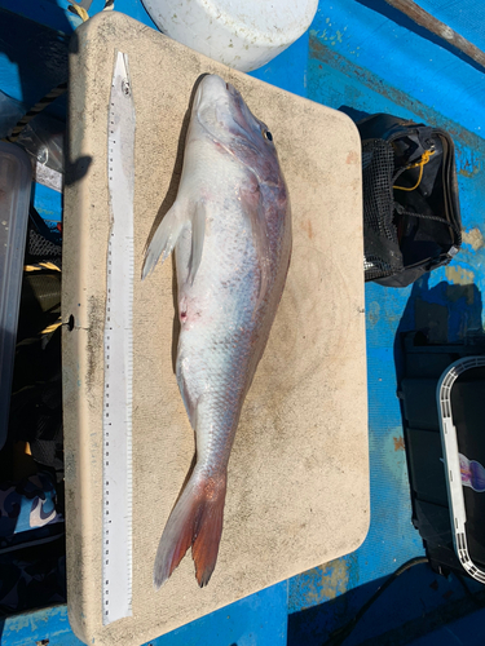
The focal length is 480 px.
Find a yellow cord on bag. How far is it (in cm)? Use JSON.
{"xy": [420, 171], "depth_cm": 79.4}
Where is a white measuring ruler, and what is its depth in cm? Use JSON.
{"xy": [118, 358], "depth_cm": 46.3}
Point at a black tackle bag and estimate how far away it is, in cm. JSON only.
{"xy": [408, 199], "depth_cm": 82.5}
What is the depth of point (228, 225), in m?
0.480
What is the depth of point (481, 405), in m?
0.740
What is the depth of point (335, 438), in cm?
60.1
